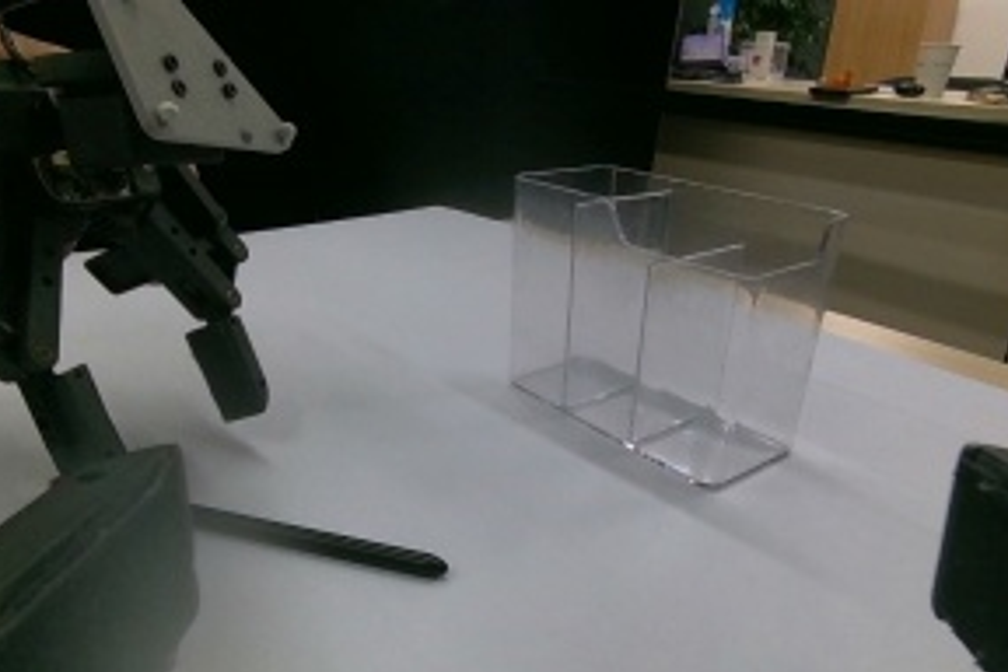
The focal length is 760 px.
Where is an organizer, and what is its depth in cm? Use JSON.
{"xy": [670, 271], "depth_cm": 27.6}
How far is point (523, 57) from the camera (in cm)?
127.4
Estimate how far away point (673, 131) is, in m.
1.700
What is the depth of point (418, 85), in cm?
114.5
